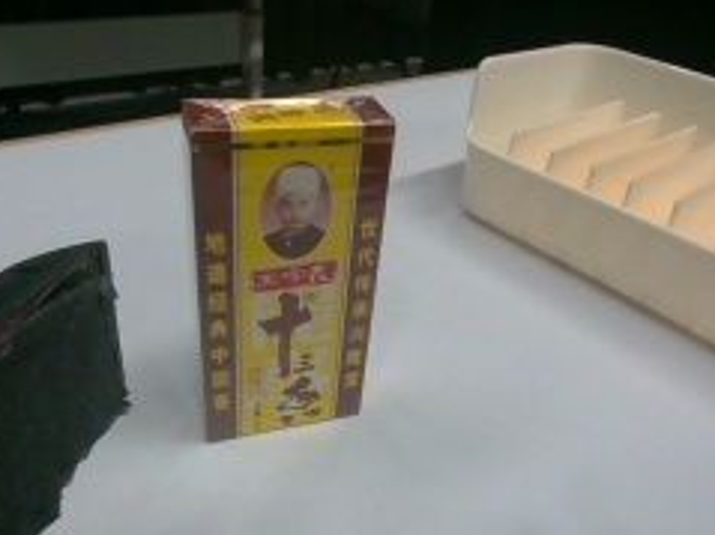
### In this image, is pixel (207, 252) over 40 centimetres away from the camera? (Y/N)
N

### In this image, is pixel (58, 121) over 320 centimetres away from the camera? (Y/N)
N

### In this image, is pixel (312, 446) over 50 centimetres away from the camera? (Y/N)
N

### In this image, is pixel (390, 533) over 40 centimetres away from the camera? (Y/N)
N

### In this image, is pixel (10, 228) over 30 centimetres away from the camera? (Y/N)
Y

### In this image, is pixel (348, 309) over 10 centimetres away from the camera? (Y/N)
Y

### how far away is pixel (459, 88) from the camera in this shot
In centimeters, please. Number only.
64.1

